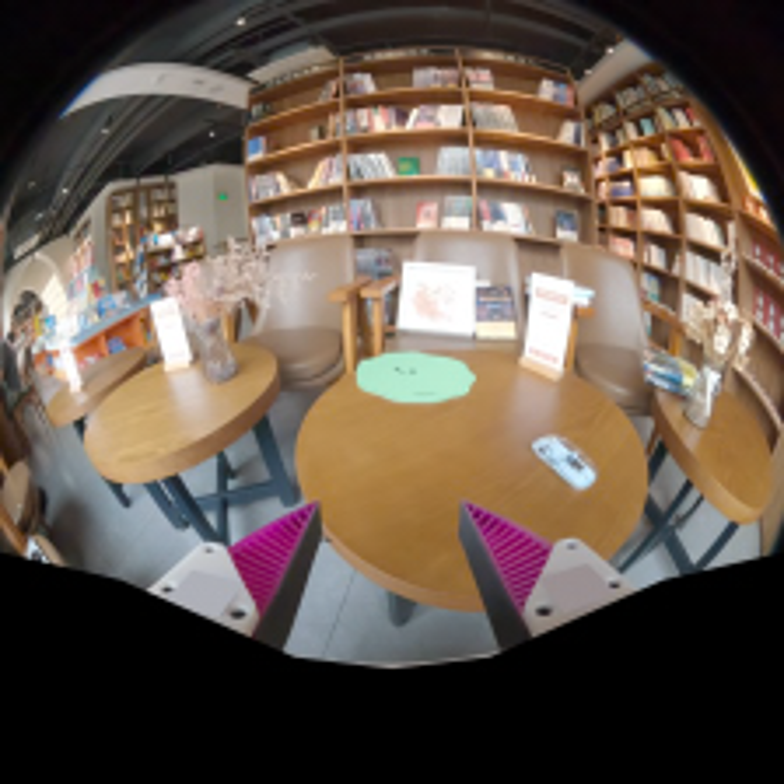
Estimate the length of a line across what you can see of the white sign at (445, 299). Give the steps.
Real span ≈ 29.2 cm
Endpoints: (400, 299), (474, 299)
Span in pixels = 474 − 400 = 74 px
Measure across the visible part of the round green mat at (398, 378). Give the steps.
Real span ≈ 24.2 cm
Endpoints: (358, 378), (474, 378)
Span in pixels = 474 − 358 = 116 px
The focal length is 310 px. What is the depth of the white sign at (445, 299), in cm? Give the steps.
Distance = focal length × real span ÷ span in pixels = 310 × 29.2 ÷ 74 = 122.3 cm
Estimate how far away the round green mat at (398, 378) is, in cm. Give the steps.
Distance = focal length × real span ÷ span in pixels = 310 × 24.2 ÷ 116 = 64.7 cm
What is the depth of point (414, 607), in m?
0.671
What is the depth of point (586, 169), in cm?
137.5
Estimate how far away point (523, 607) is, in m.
0.066
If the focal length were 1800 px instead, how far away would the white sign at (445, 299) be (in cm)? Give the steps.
Distance = focal length × real span ÷ span in pixels = 1800 × 29.2 ÷ 74 = 710.3 cm
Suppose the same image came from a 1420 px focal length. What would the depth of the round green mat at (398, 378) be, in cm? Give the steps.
Distance = focal length × real span ÷ span in pixels = 1420 × 24.2 ÷ 116 = 296.2 cm
